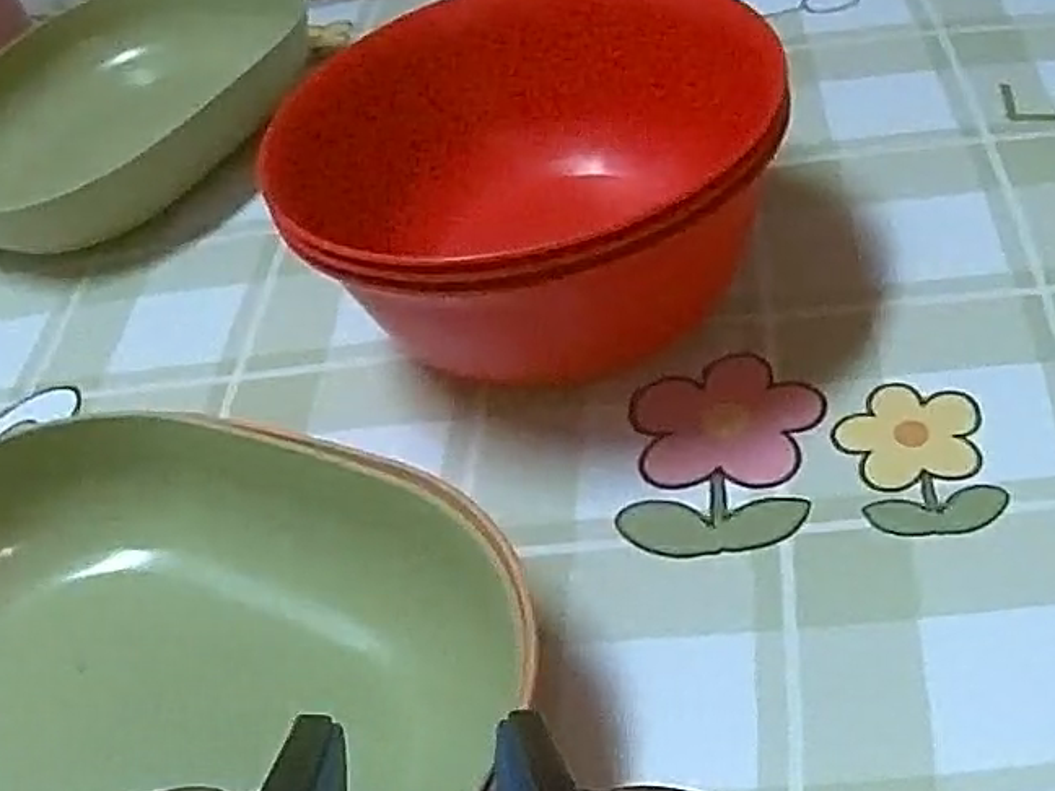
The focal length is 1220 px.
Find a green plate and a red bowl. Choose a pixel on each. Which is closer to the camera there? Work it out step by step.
Green plate: at (105, 607), depth ≈ 22.1 cm
Red bowl: at (520, 122), depth ≈ 30.5 cm
Depths: 22.1 < 30.5
Closer to the camera: green plate
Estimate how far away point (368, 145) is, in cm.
29.2
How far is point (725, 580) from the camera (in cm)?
22.7
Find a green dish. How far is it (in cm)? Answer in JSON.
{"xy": [131, 93], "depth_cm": 43.6}
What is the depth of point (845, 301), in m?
0.268
